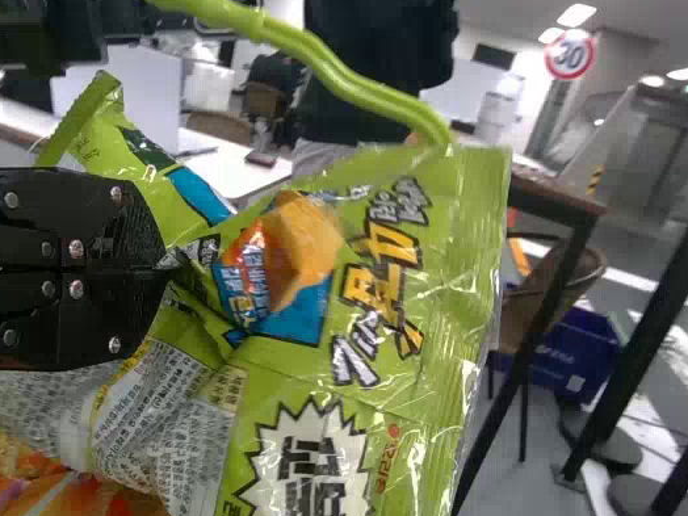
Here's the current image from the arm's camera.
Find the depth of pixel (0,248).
10.5 cm

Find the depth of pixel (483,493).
157.6 cm

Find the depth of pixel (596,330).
228.6 cm

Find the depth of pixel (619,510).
162.8 cm

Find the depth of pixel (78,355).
12.7 cm

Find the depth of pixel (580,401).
223.0 cm

